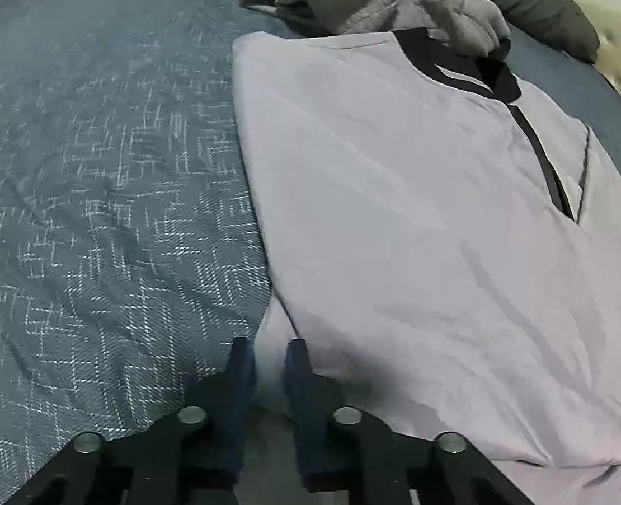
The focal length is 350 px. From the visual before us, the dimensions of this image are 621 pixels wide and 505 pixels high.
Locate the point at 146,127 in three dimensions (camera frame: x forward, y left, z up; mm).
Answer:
(179, 94, 74)

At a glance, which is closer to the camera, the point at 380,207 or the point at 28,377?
the point at 28,377

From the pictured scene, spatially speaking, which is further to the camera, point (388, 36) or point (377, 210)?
point (388, 36)

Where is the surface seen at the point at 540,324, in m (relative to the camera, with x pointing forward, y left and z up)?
(0.156, -0.125, -0.037)

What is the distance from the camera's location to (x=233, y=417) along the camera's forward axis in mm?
75

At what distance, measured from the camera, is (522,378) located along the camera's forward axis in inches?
5.36

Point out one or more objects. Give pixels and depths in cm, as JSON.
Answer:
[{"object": "bed", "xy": [31, 189], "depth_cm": 13.9}, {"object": "pale lilac jacket", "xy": [434, 223], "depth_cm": 16.7}]

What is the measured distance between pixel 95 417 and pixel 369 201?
0.486 ft

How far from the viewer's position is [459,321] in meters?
0.143

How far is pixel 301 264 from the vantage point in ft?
0.463

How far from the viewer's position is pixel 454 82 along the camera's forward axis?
27.1cm

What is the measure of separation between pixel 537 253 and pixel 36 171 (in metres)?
0.295

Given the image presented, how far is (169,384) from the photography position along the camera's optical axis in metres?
0.114

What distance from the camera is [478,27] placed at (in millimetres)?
333

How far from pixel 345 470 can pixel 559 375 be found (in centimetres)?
14.7

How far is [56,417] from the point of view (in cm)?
9.4

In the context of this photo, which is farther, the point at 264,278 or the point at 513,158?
the point at 513,158

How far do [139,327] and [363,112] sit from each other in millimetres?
173
